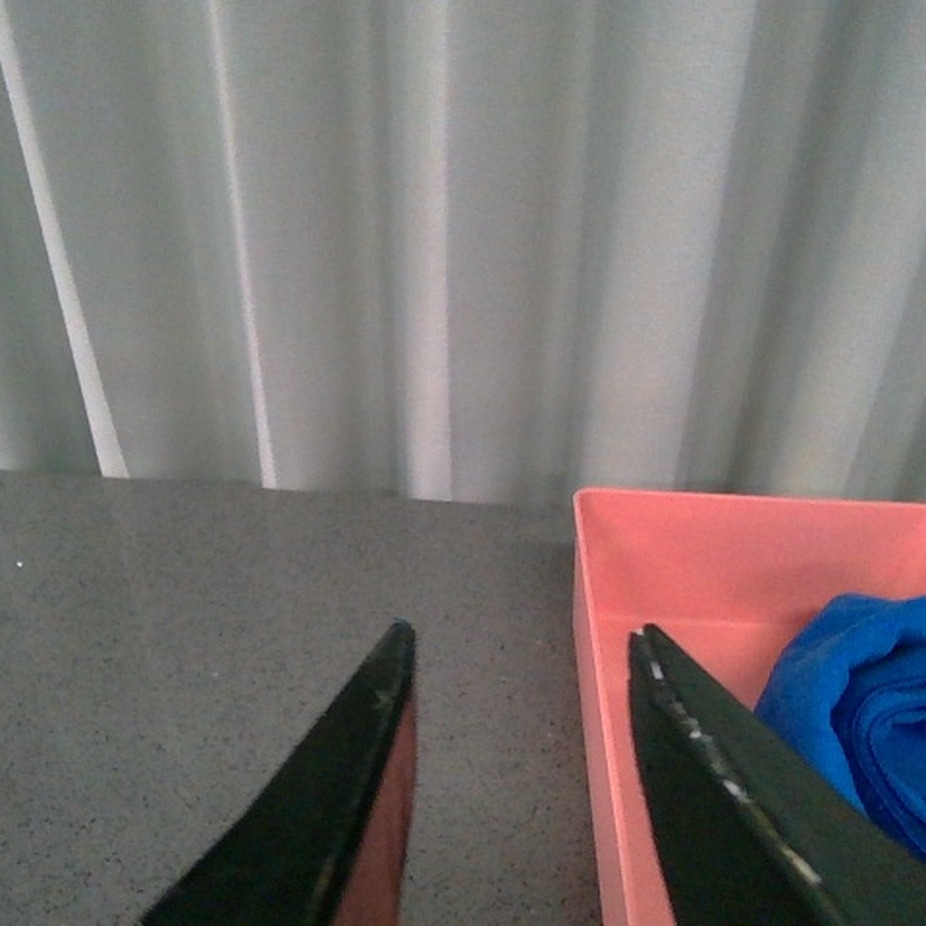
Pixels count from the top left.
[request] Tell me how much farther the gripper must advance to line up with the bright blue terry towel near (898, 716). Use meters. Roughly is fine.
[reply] Roughly 0.19 m.
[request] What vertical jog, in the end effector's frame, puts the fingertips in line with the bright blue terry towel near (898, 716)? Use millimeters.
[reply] Down by 218 mm.
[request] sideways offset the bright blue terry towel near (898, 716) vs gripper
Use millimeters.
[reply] Right by 212 mm.
